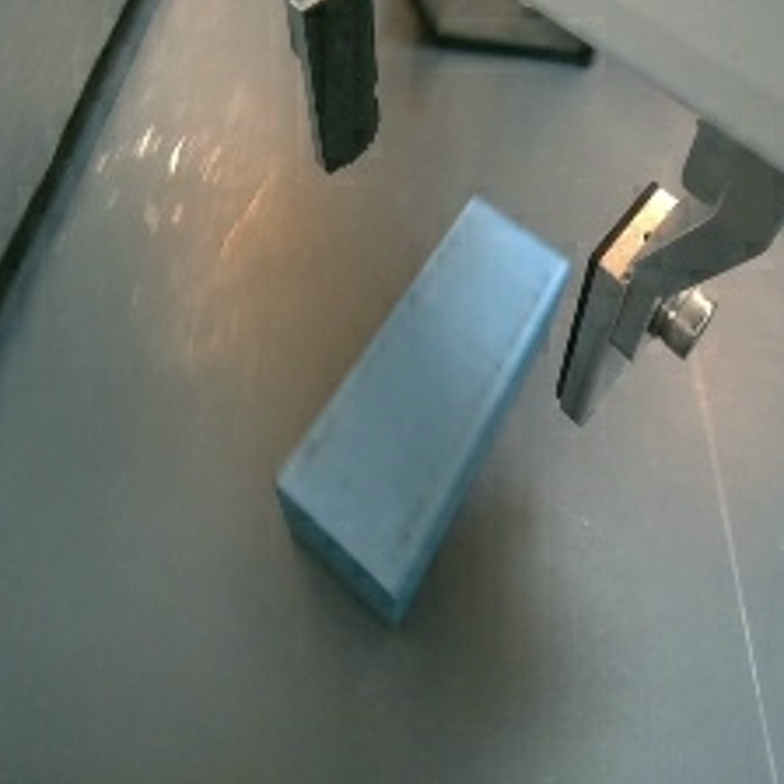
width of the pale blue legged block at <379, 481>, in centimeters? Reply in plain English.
The physical width of the pale blue legged block at <379, 481> comes out to 4.1 cm.
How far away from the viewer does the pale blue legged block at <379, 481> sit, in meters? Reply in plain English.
The distance from the camera to the pale blue legged block at <379, 481> is 0.145 m.
